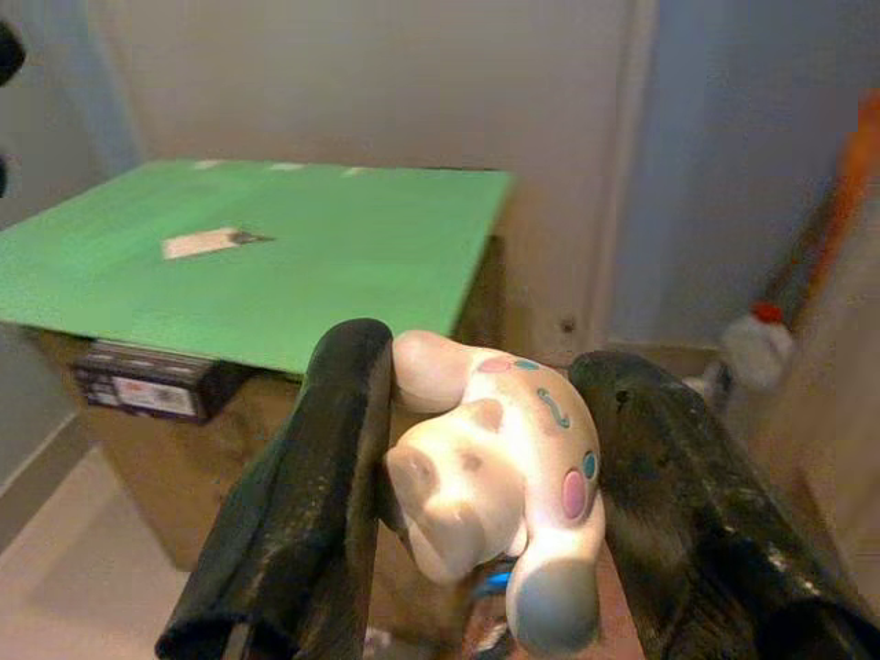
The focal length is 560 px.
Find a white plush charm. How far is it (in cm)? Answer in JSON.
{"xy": [487, 468], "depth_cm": 7.7}
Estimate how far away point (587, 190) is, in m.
0.947
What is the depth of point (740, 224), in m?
0.918
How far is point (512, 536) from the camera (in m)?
0.078
